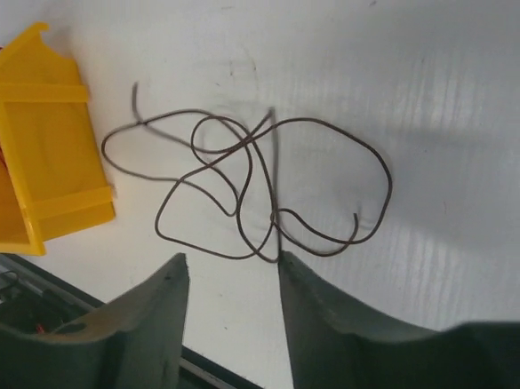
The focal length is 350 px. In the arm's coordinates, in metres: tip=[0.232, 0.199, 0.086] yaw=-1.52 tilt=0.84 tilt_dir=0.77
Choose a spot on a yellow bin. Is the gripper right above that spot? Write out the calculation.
Yellow bin: at (51, 193)
Going straight down, the gripper lands at: (309, 217)
Gap right in the image ≈ -0.196 m
Gap up in the image ≈ 0.000 m
Image right, in the arm's axes = (cos(yaw), sin(yaw)) = (cos(-1.52), sin(-1.52)) = (0.051, -0.999)
Image up, in the arm's axes = (-sin(yaw), cos(yaw)) = (0.999, 0.051)
Move = gap right × image right + gap up × image up = -0.196 × (0.051, -0.999) + 0.000 × (0.999, 0.051) = (-0.010, 0.196) m
Goal = tip + move = (0.232, 0.199) + (-0.010, 0.196) = (0.222, 0.395) m
Distance to move = √((-0.010)² + 0.196²) = 0.196 m
Lined up (within 0.02 m)? 0.196 ≥ 0.02, so no
